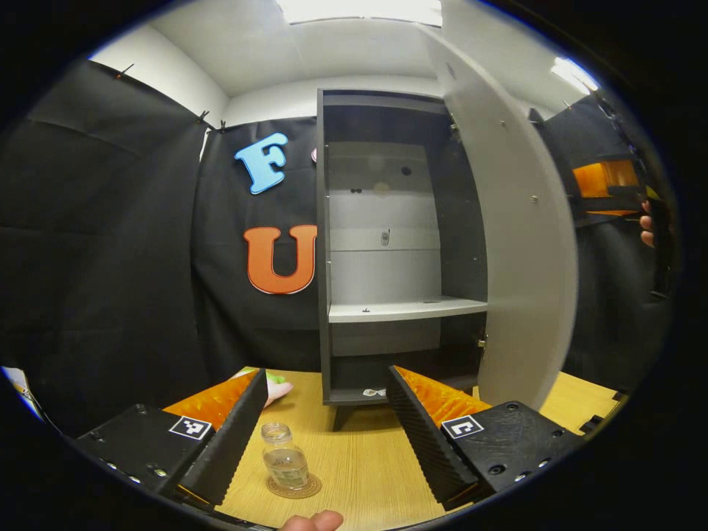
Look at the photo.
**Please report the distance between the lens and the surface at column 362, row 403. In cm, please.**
Approx. 38.1 centimetres.

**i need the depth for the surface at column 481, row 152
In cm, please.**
Approx. 40.2 centimetres.

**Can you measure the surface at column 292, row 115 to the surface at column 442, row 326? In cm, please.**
Approx. 136.1 centimetres.

